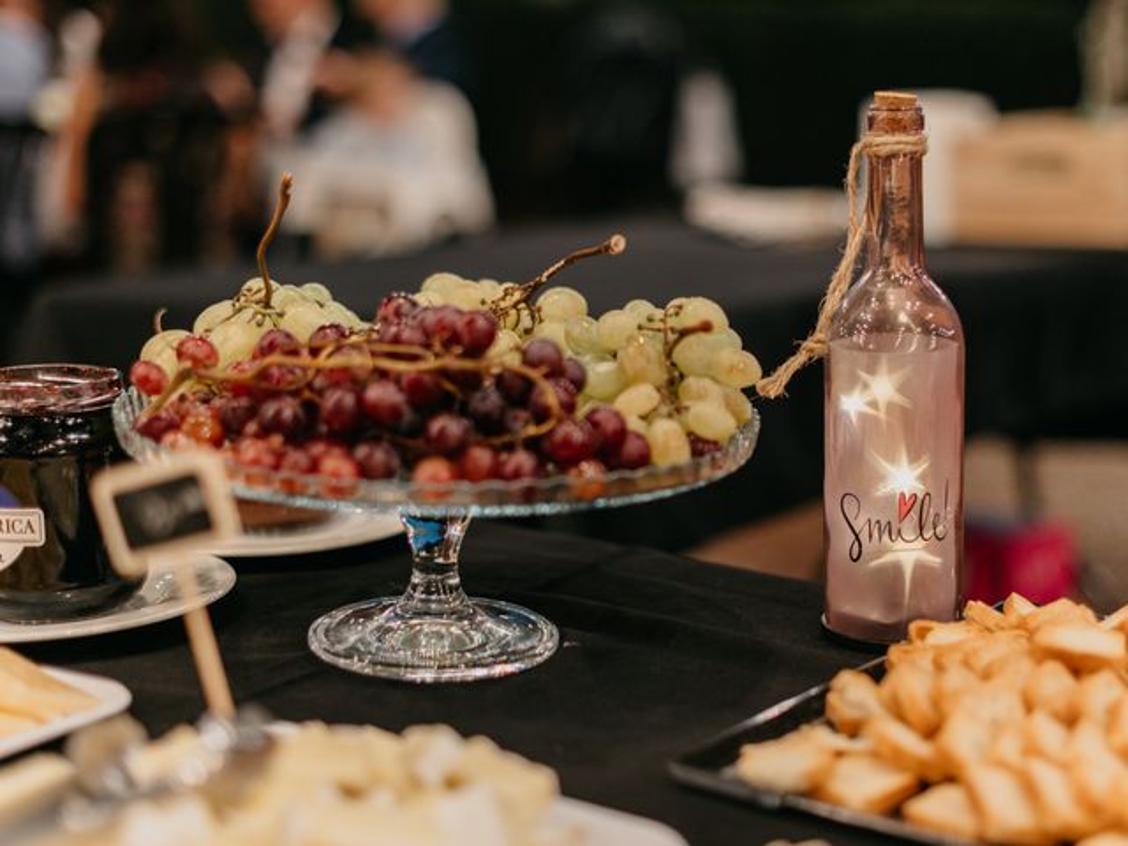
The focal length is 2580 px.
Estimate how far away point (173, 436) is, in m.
1.24
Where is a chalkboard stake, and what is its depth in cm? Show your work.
Pixel: (203, 645)
Edge pixels: (180, 559), (224, 718)
Size in the image = √((224 - 180)² + (718 - 559)²) = 165 px
Physical size ≈ 7.1 cm
Distance from the camera = focal length · physical size / size in the image = 2580 · 7.1 / 165 = 111.0 cm
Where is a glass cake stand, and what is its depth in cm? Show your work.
Pixel: (436, 541)
Edge pixels: (134, 457), (748, 457)
Size in the image = 748 - 134 = 614 px
Physical size ≈ 30.9 cm
Distance from the camera = focal length · physical size / size in the image = 2580 · 30.9 / 614 = 129.8 cm
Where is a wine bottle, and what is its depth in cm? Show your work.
Pixel: (892, 409)
Edge pixels: (892, 92), (892, 637)
Size in the image = 637 - 92 = 545 px
Physical size ≈ 27.3 cm
Distance from the camera = focal length · physical size / size in the image = 2580 · 27.3 / 545 = 129.2 cm
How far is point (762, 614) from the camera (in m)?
1.38
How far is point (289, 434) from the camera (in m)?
1.22
